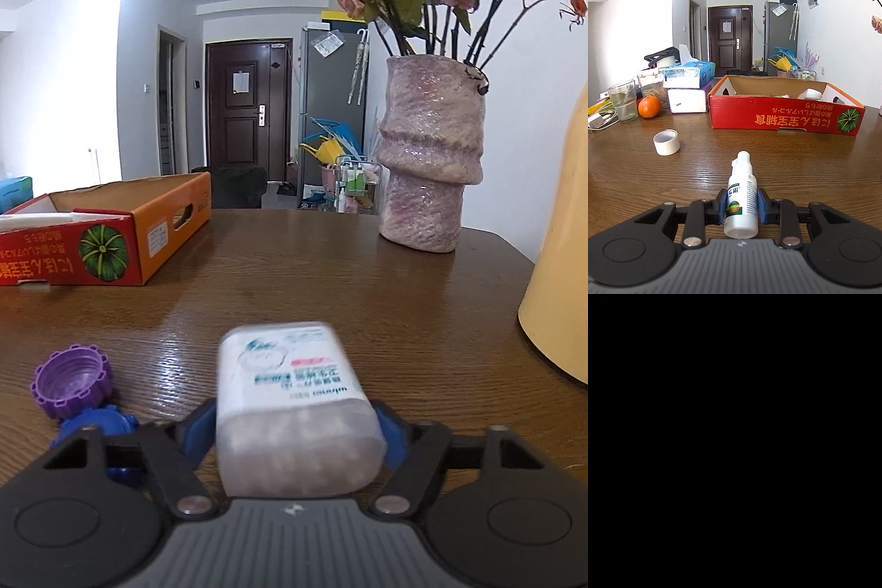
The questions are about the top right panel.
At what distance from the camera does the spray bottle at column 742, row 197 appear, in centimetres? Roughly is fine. ~13 centimetres
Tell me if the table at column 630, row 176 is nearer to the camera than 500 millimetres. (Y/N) Y
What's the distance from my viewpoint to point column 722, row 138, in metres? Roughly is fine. ~0.31 metres
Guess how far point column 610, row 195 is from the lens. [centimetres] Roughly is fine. ~19 centimetres
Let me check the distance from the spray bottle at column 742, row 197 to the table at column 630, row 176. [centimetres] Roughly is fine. ~19 centimetres
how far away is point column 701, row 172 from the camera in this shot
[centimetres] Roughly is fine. ~23 centimetres
